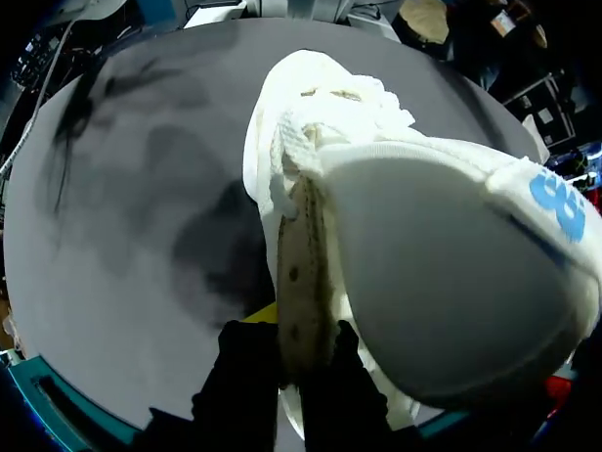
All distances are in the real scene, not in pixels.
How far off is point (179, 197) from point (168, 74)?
0.541 ft

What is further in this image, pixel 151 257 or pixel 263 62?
pixel 263 62

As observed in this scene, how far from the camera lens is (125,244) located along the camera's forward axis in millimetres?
140

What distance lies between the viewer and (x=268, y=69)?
17.2cm

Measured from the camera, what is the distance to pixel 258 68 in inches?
6.71

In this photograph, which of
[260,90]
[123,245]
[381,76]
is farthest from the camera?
[381,76]

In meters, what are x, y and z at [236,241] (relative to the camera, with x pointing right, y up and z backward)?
(-0.050, -0.012, -0.155)

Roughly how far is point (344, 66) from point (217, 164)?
0.183 meters

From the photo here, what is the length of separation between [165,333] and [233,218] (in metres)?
0.124

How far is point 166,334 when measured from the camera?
139mm

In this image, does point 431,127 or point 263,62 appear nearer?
point 263,62

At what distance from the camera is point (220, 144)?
0.523 ft

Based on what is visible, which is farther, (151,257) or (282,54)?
(282,54)

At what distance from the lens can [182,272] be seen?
147 mm

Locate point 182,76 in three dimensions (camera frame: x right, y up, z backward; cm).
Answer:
(-13.3, 16.9, -15.9)

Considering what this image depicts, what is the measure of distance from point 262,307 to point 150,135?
0.640 feet

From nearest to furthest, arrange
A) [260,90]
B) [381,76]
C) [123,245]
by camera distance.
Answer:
[123,245] → [260,90] → [381,76]

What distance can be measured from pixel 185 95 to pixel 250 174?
125mm

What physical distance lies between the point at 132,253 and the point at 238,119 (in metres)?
0.157

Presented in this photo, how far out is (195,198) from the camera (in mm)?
153

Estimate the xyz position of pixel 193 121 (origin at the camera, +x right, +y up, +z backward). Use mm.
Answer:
(-101, 98, -158)

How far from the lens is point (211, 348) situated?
0.143 meters

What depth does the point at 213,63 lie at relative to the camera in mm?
165
